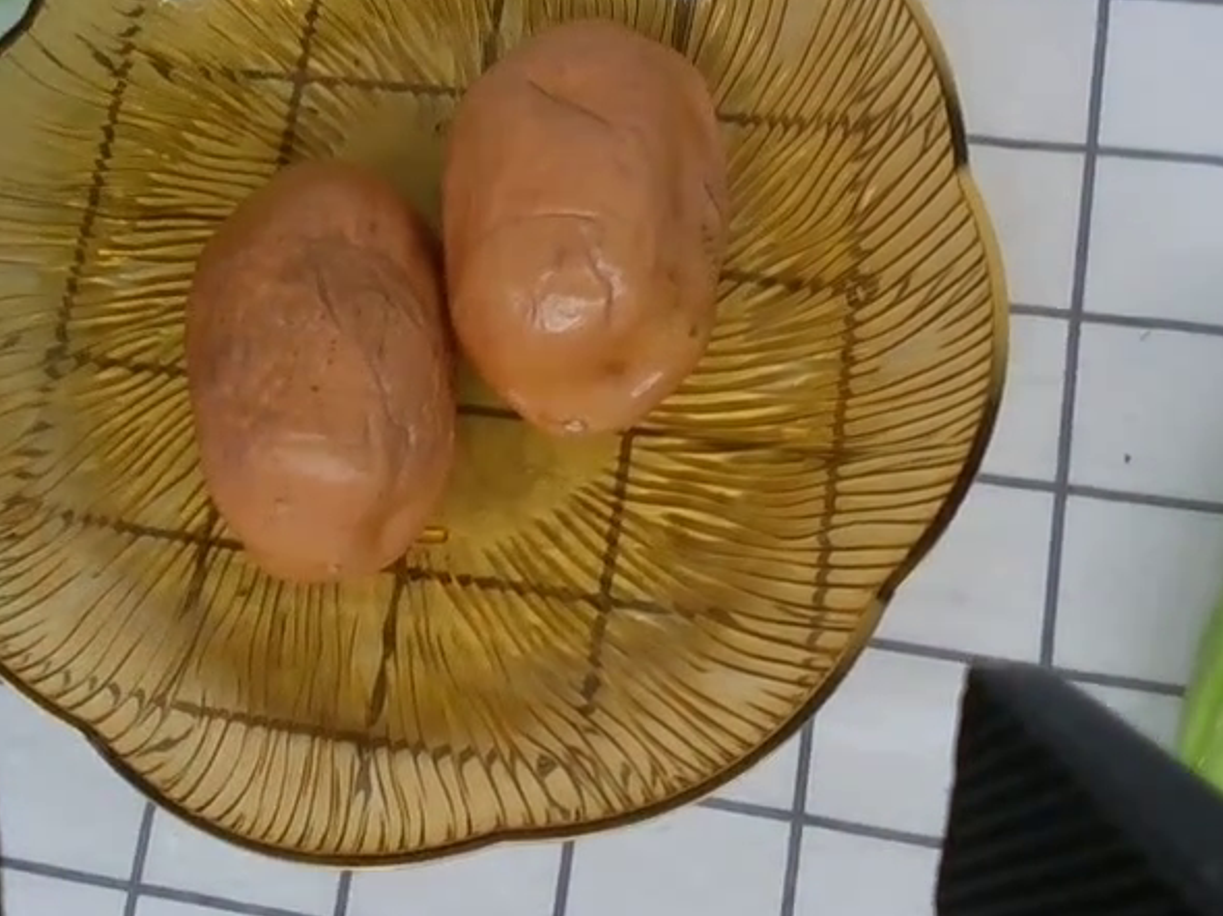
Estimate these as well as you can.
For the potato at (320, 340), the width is 0.06 m.
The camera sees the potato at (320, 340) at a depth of 0.40 m.
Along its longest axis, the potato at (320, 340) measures 0.09 m.
